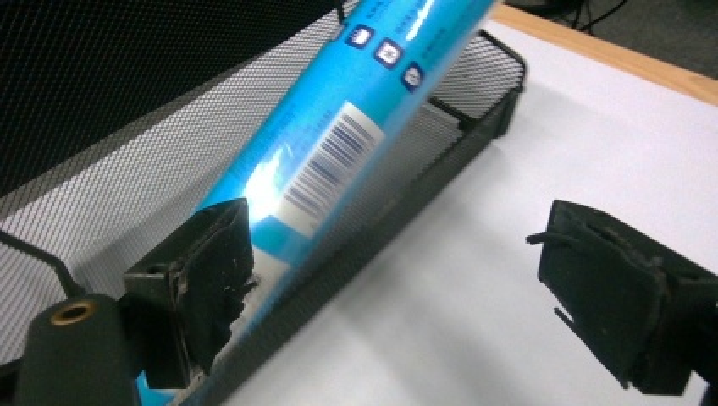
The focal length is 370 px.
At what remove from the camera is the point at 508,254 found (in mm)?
233

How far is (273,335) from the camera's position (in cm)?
20.6

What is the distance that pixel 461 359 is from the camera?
0.672 feet

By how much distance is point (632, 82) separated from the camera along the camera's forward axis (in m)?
0.296

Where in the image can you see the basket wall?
(109,153)

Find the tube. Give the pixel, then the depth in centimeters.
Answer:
(339, 142), 16.6 centimeters

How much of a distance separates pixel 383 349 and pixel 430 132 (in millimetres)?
169

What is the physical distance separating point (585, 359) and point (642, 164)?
5.77 inches

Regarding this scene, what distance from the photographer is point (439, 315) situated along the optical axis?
8.64 inches

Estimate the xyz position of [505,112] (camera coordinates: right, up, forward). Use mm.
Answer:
(99, 61, 246)

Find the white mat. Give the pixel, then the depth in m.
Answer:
(549, 153), 0.270 m

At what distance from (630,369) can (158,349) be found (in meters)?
0.087

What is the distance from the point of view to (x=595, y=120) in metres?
0.280

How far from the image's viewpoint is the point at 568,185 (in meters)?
0.254

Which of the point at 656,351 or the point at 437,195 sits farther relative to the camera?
the point at 437,195

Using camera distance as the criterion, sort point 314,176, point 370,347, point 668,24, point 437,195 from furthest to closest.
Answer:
point 668,24 → point 437,195 → point 370,347 → point 314,176

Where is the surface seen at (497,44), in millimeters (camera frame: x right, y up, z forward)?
(84, 96, 222)

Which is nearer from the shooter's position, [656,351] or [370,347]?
[656,351]

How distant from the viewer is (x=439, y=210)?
25.7 cm

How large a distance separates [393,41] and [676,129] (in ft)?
0.786
